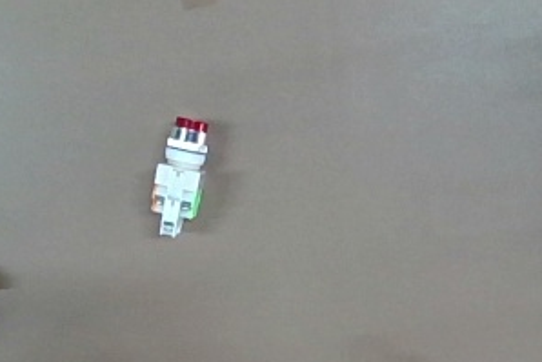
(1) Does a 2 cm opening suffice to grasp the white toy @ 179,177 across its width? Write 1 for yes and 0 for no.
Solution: 0
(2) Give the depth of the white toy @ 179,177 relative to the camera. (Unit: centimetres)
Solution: approximately 48.5 cm
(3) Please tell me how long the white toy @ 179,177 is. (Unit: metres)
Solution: approximately 0.083 m
